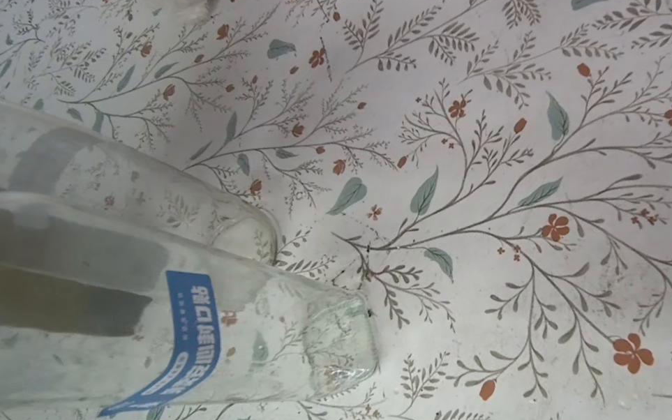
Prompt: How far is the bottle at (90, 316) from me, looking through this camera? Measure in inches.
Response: 7.2 in

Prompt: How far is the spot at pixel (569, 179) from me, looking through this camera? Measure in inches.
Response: 10.0 in

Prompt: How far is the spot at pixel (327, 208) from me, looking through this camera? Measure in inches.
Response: 14.0 in

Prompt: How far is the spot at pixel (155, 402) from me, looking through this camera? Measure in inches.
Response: 8.1 in

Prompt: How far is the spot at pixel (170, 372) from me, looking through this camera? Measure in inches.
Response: 7.9 in

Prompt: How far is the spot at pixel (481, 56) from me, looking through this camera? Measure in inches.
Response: 12.5 in

